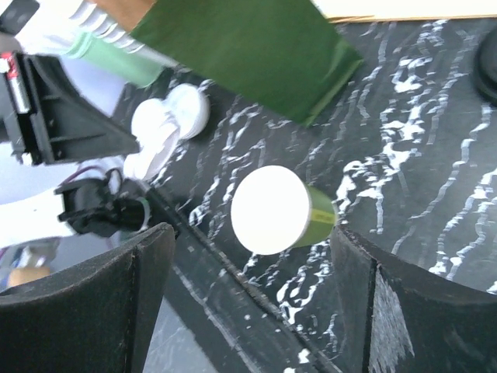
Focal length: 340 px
Prompt: What's the left-right separation from the fingertips to the green paper cup at pixel x=284, y=217?
Response: Maybe 0.025 m right.

Prompt: After a 0.06 m push forward along its pointing axis, is the end effector still shy of the green paper cup at pixel x=284, y=217? Answer yes or no.
Response: yes

